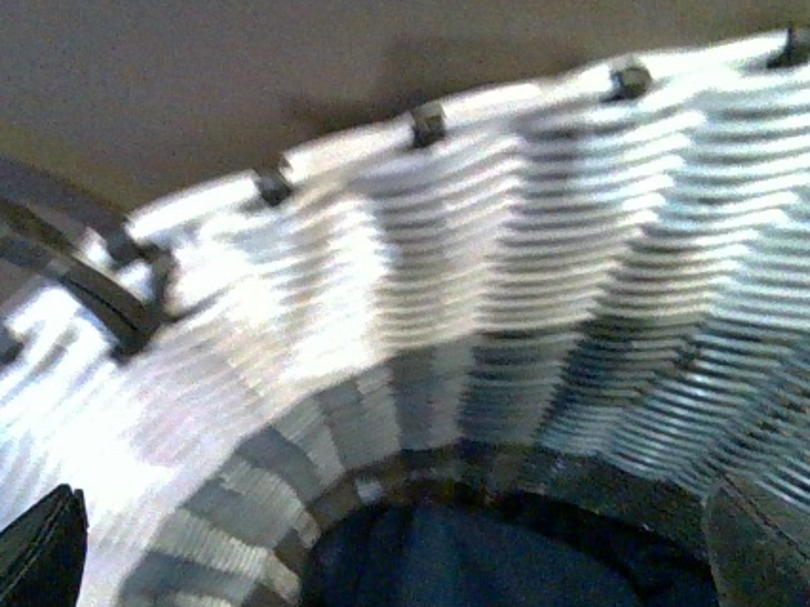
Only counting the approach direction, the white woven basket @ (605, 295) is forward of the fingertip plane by 0.144 m.
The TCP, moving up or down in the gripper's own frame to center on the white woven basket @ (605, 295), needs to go 0.045 m down.
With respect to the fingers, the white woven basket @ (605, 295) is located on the right.
